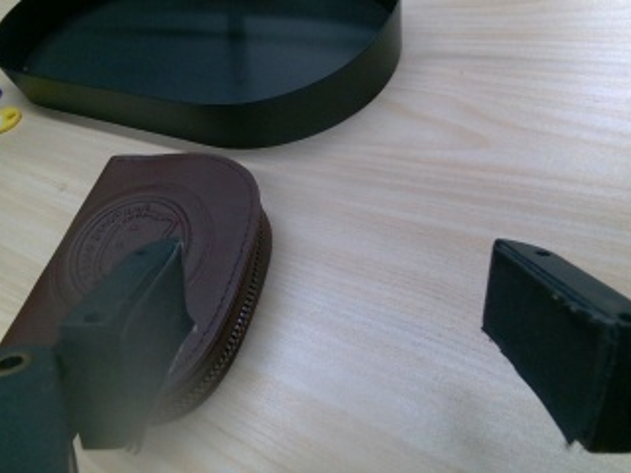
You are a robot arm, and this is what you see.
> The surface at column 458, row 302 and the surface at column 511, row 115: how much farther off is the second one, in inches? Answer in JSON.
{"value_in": 1.8}
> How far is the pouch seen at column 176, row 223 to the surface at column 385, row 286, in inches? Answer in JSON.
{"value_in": 3.4}
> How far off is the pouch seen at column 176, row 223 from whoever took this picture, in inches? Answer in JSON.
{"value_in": 6.6}
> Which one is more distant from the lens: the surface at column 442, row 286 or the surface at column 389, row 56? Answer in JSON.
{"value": "surface at column 389, row 56"}
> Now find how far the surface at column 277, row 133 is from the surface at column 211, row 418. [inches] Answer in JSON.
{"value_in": 5.2}
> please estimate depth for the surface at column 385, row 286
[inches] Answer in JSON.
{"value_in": 6.6}
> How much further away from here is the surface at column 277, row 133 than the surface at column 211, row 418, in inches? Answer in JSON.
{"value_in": 2.5}
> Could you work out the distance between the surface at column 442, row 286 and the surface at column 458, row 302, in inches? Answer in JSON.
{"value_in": 0.3}
